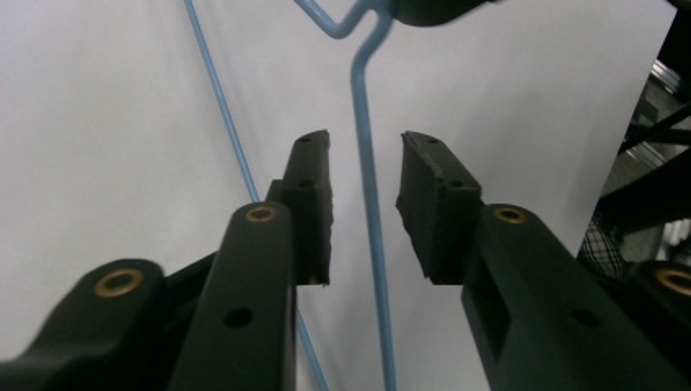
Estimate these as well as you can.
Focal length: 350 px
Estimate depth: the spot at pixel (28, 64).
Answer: 18.4 cm.
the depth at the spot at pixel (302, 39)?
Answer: 23.4 cm.
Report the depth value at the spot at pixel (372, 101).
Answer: 23.6 cm.
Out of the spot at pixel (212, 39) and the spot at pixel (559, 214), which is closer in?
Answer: The spot at pixel (212, 39).
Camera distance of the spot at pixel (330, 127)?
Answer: 22.3 cm.
